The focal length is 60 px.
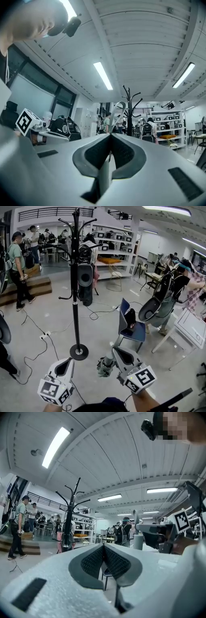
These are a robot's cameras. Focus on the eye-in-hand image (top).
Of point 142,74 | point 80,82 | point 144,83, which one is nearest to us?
point 142,74

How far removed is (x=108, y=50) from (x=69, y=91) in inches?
100.49

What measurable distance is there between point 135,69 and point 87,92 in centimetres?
266.1

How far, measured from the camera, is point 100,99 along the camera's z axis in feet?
12.750

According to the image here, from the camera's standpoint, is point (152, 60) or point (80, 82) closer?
point (152, 60)

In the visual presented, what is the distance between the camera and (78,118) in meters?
2.563

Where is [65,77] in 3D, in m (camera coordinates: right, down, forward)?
(-1.525, -1.021, 2.209)

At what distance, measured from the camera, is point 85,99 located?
3.450m

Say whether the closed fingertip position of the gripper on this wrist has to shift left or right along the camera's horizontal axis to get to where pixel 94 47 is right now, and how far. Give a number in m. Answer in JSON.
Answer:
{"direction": "left", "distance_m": 0.251}

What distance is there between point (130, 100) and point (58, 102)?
280.2 centimetres

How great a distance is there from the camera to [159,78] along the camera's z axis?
1.604 m

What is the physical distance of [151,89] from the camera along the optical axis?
2.271 m

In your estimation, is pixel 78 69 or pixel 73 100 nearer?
pixel 78 69

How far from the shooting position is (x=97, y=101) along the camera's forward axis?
3.927 m

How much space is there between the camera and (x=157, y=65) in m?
1.224

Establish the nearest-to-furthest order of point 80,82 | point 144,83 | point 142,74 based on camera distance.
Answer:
point 142,74, point 144,83, point 80,82

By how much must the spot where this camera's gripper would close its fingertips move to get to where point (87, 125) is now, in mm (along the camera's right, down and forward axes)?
(-776, 1081, 2838)

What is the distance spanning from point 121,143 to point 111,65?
1.812m

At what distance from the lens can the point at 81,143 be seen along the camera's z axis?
0.071 m

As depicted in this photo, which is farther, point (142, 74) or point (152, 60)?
point (142, 74)

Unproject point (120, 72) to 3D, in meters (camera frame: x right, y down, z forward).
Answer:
(0.587, -1.034, 1.868)

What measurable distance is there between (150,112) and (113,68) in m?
2.240

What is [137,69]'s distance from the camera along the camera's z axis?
5.218ft

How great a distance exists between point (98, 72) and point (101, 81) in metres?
0.920

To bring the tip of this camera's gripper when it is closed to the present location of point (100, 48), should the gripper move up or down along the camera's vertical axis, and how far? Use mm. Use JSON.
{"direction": "up", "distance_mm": 1410}

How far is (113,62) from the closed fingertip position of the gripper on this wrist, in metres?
1.924

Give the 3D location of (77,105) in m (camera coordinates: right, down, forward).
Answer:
(-1.248, 0.148, 2.948)
